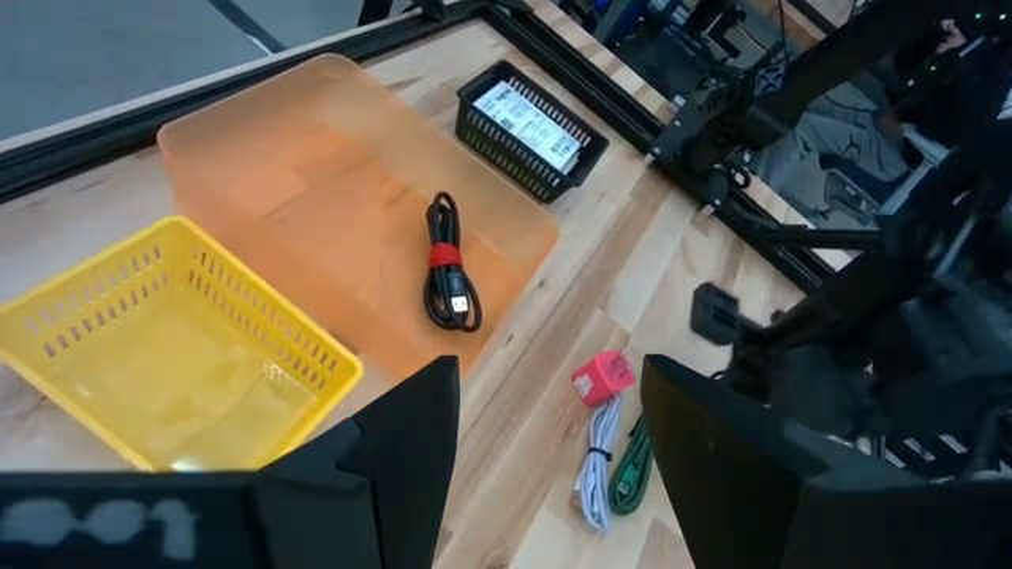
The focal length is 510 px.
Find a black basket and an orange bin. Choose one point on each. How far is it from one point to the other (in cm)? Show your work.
Black basket: pixel (483, 133), depth ≈ 53.3 cm
Orange bin: pixel (310, 165), depth ≈ 44.4 cm
Gap in the image plane ≈ 15.5 cm
Depth gap = 53.3 − 44.4 = 8.9 cm
Total distance = √(gap in the image plane² + depth gap²) = √(15.5² + 8.9²) = 17.9 cm
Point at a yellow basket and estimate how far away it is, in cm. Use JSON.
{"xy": [163, 345], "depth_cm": 31.7}
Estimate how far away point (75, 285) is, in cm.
27.1
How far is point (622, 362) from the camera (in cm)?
43.4
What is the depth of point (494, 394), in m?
0.41
